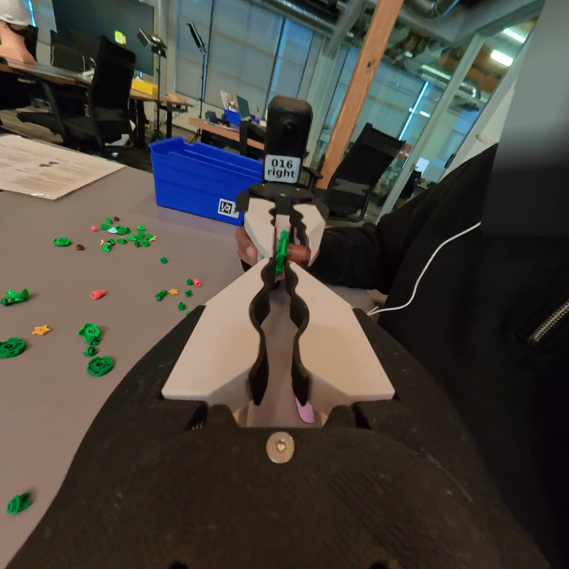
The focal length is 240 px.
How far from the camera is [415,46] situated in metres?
4.008

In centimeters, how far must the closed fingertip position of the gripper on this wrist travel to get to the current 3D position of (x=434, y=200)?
32.9

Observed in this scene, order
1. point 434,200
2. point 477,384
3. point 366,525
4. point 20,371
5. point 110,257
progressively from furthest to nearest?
point 434,200
point 110,257
point 477,384
point 20,371
point 366,525

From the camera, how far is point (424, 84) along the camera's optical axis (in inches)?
190.54

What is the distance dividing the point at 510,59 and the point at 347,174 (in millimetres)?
3563

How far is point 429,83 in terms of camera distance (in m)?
4.723

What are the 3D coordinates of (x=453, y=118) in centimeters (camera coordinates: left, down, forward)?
(-278.5, -274.2, 393.3)

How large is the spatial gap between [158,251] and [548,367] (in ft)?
1.413

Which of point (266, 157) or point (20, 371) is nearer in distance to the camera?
point (20, 371)

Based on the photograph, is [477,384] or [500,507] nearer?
[500,507]

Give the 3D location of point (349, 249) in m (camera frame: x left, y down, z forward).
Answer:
(-0.110, -0.060, 0.403)

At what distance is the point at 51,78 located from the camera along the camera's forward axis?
157.2 centimetres

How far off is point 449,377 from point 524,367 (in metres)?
0.057

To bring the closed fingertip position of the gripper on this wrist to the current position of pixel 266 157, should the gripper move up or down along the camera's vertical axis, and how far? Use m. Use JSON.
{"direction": "up", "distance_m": 0.125}

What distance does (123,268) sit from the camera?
0.939ft

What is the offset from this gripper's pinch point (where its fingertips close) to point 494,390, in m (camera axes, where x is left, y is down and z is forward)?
(-0.185, 0.108, 0.058)

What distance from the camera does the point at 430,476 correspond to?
4.6cm

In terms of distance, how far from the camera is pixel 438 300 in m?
0.276

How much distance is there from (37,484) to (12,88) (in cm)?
263.0

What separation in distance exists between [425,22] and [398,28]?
113.0cm

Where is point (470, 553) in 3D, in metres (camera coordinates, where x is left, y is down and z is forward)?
(-0.029, 0.043, 0.038)

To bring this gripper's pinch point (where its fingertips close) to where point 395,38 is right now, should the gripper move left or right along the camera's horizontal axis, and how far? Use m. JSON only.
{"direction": "right", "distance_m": 1.904}

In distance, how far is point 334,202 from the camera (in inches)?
72.94

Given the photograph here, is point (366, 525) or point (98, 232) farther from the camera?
point (98, 232)

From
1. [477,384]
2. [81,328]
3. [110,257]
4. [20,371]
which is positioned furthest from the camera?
[110,257]

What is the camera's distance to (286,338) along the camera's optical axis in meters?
0.273

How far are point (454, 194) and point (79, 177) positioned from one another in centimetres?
62.9
